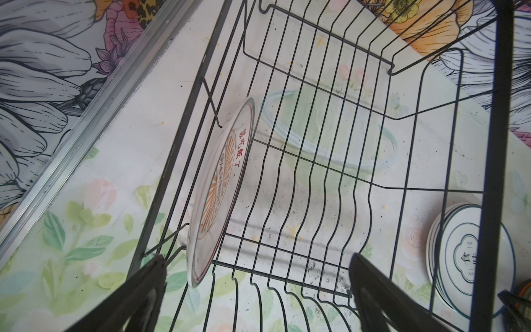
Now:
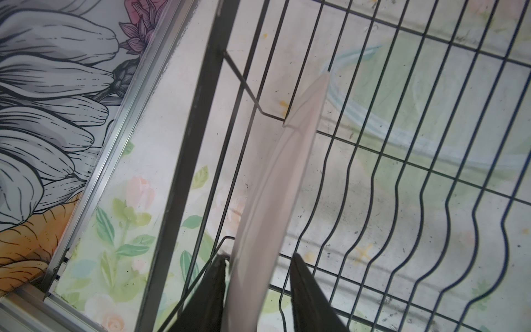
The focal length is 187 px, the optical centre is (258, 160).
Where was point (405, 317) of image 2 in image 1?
[323, 275]
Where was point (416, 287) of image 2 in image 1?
[327, 250]
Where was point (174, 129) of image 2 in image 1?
[141, 137]
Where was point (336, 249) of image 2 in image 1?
[275, 230]
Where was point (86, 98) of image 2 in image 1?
[50, 106]
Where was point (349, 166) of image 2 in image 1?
[279, 166]
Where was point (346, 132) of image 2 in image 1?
[277, 144]
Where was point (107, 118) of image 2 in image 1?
[64, 127]
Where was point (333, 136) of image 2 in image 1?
[268, 144]
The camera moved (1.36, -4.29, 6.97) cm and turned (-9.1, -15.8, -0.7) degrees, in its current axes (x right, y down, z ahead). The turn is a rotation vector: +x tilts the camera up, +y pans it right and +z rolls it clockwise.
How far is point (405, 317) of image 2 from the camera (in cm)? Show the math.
In image 1: (323, 275)
Lens distortion: small, but non-square pixels can throw off triangulation
Depth by eye: about 22.0 cm
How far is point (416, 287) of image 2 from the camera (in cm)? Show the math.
In image 1: (327, 250)
Lens distortion: small, but non-square pixels can throw off triangulation
Depth by eye: about 21.6 cm
